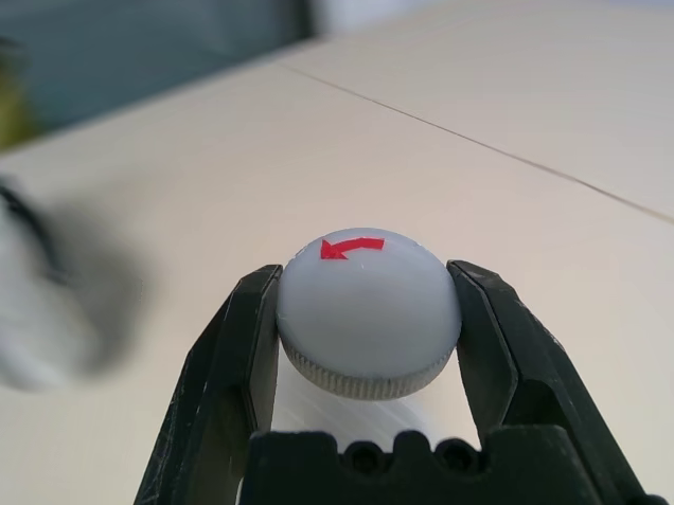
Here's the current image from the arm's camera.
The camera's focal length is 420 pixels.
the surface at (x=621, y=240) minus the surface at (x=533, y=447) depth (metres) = 0.269
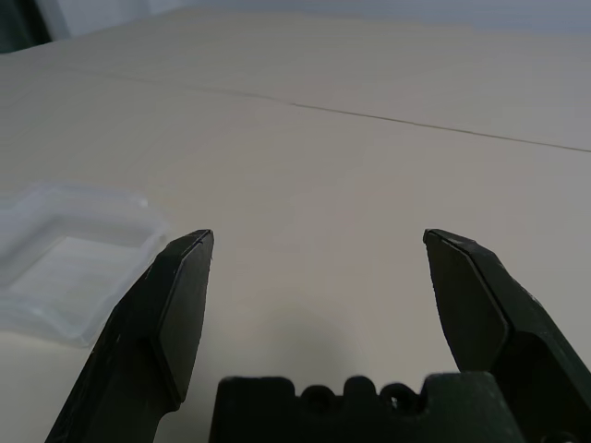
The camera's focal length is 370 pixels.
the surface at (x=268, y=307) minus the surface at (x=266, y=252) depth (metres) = -0.040
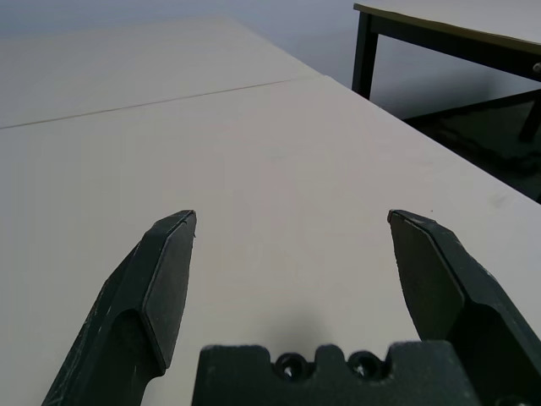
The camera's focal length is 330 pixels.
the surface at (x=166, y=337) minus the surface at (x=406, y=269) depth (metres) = -0.023
